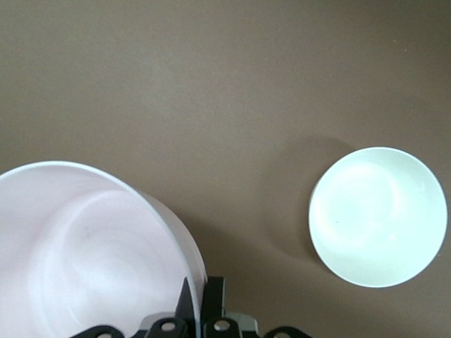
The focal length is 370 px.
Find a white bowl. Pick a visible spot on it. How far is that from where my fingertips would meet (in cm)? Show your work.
Where the fingertips would meet: at (203, 298), depth ≈ 16.4 cm
White bowl: at (377, 206), depth ≈ 33.4 cm
Ahead = object depth - fingertip depth = 33.4 - 16.4 = 17.0 cm
Right of the fingertips ≈ 14.9 cm
Down from the fingertips ≈ -2.1 cm
Straight-line distance = sqrt(ahead^2 + right^2 + down^2) = sqrt(17.0^2 + 14.9^2 + (-2.1)^2) = 22.7 cm
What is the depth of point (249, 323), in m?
0.13
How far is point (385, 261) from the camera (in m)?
0.32
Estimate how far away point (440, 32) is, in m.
0.35
